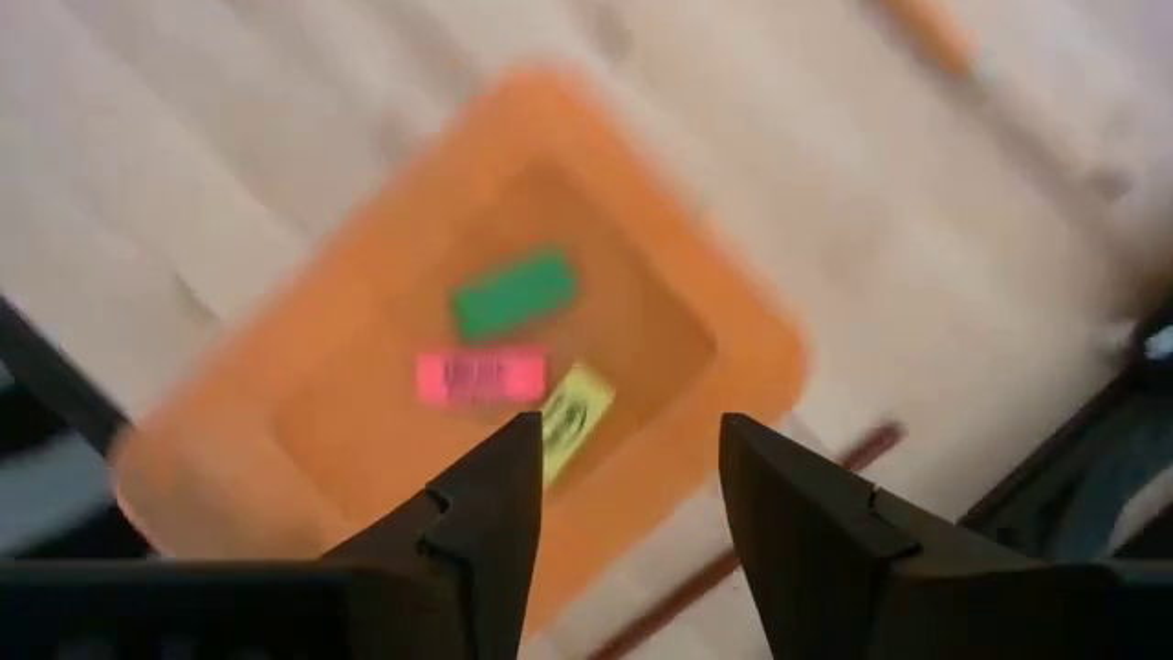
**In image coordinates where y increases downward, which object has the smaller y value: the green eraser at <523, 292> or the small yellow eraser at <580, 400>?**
The green eraser

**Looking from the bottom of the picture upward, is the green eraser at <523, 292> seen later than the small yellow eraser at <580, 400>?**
Yes

